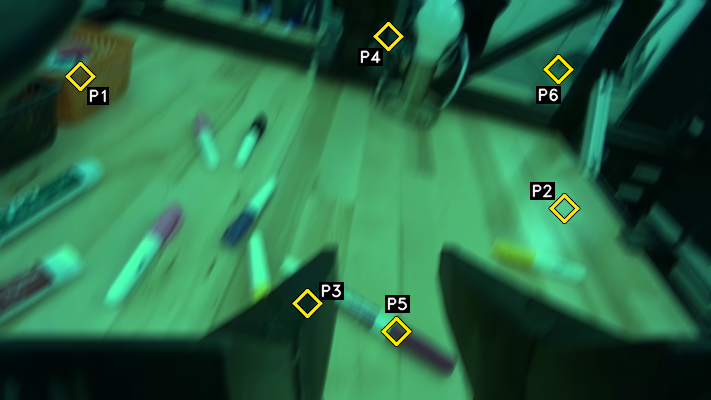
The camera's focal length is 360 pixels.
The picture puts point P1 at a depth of 31.3 cm.
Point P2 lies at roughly 42.4 cm from the camera.
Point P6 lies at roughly 361.4 cm from the camera.
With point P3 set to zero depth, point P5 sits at 16.7 cm.
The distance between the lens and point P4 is 52.3 cm.
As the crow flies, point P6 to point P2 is 390.2 cm.
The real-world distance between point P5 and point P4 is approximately 43.7 cm.
